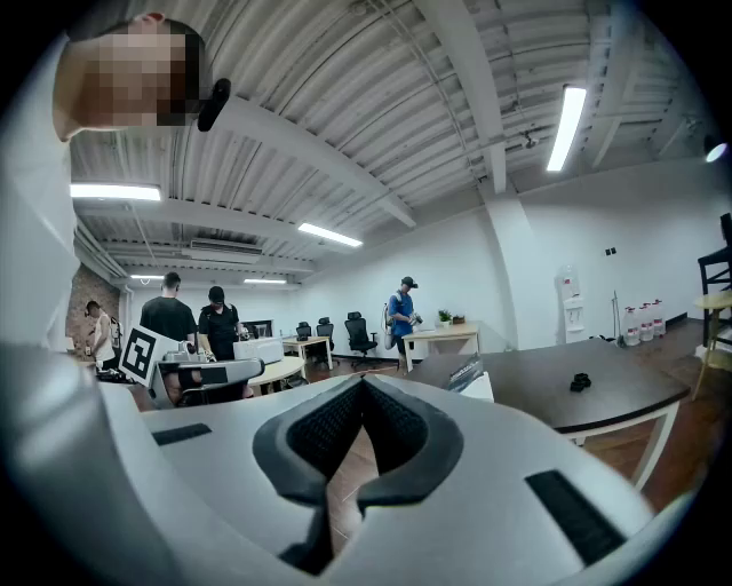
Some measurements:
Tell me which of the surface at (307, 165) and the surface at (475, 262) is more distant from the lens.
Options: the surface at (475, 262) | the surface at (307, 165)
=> the surface at (475, 262)
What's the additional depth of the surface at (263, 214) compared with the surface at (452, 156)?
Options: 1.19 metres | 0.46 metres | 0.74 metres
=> 0.74 metres
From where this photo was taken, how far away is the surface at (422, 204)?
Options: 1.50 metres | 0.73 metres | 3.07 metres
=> 3.07 metres
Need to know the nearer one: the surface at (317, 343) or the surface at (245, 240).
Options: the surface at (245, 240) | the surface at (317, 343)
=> the surface at (245, 240)
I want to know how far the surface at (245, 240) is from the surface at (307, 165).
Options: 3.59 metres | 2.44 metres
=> 2.44 metres
